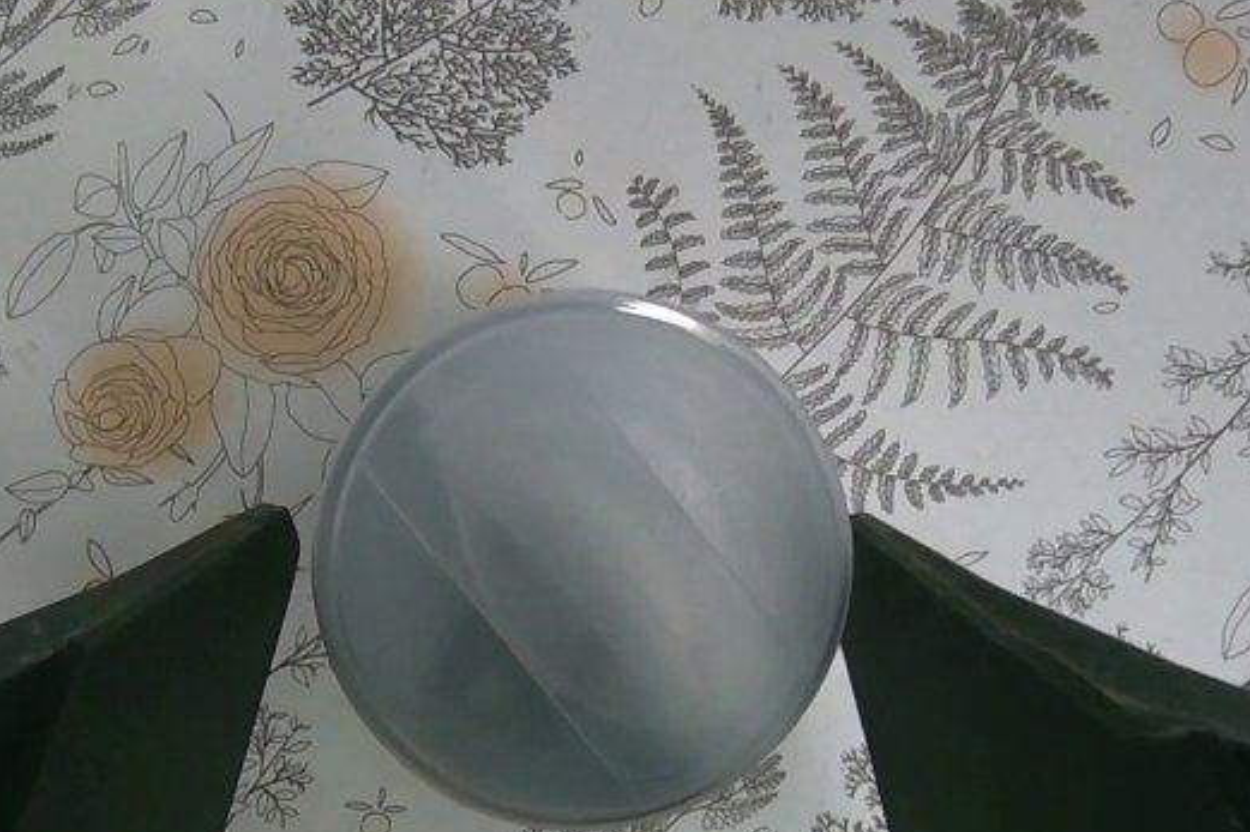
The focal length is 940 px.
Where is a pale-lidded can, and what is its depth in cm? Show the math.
Position in the image: (581, 552)
Endpoints: (339, 682), (820, 441)
Apparent size = √((820 − 339)² + (682 − 441)²) = 538 px
Real size ≈ 6.8 cm
Distance from the camera = focal length × real size ÷ apparent size = 940 × 6.8 ÷ 538 = 11.9 cm
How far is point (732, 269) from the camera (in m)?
0.189
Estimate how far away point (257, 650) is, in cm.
13.8
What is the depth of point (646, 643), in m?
0.116
